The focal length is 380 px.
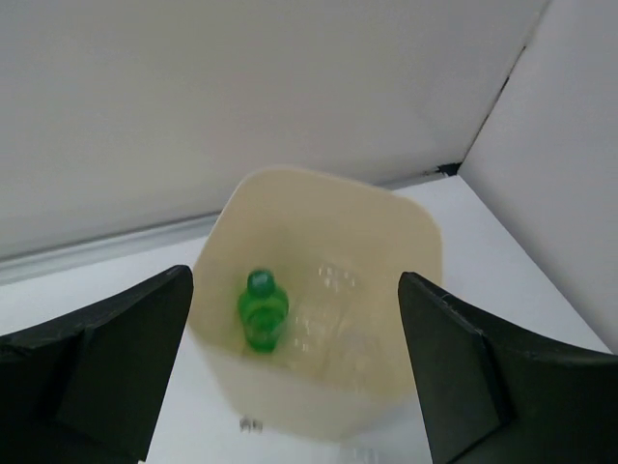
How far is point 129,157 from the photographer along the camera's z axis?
531mm

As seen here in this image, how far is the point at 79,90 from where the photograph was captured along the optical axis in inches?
17.22

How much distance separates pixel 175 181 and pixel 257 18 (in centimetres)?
27.1

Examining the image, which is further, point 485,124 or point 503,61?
point 485,124

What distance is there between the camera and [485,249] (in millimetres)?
690

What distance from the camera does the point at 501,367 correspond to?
0.229 feet

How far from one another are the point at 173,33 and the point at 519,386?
483 millimetres

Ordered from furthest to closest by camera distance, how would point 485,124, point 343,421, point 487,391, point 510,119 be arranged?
1. point 485,124
2. point 510,119
3. point 343,421
4. point 487,391

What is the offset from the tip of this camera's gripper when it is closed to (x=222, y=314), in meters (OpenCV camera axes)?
(-0.082, 0.064, 0.237)

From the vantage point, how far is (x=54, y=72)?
0.415 metres

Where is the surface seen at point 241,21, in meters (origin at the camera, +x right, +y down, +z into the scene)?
(-0.079, -0.252, 0.444)

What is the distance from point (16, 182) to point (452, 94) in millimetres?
684

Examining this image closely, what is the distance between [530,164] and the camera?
677mm

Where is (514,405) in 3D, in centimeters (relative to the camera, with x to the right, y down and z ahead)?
(3.6, 3.0, 6.5)

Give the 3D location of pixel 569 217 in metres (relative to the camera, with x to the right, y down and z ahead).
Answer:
(0.436, -0.031, 0.629)

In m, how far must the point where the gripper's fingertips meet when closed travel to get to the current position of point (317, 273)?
0.366

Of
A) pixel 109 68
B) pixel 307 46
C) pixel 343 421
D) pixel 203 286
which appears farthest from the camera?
pixel 307 46

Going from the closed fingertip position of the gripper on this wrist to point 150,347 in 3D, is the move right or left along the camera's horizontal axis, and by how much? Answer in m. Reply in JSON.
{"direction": "left", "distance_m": 0.042}

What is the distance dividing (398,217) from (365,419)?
19.7 centimetres

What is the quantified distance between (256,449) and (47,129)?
467mm

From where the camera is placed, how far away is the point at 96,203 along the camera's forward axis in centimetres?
57.3

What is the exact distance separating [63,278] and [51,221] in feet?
0.289

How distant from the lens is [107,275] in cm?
57.7

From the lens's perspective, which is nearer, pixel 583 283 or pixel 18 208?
pixel 18 208

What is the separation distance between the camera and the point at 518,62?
0.655 m

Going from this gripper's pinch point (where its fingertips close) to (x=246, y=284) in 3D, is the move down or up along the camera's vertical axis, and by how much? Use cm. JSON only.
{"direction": "down", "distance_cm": 4.0}

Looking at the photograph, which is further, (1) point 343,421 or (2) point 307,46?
(2) point 307,46
